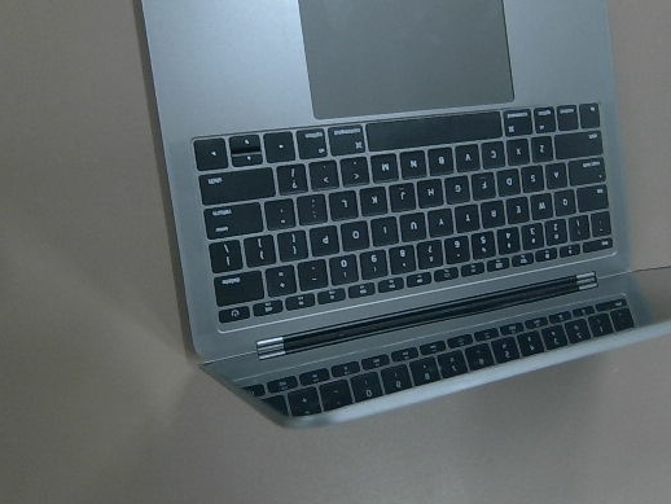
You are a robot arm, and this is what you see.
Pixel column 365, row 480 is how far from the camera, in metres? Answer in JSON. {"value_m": 0.372}
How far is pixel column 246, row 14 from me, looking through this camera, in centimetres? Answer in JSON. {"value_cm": 32.8}
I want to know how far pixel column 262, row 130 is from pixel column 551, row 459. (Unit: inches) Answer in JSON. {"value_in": 11.7}
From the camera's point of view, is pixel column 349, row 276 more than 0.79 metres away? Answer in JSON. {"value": false}
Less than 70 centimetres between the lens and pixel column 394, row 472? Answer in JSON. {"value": true}
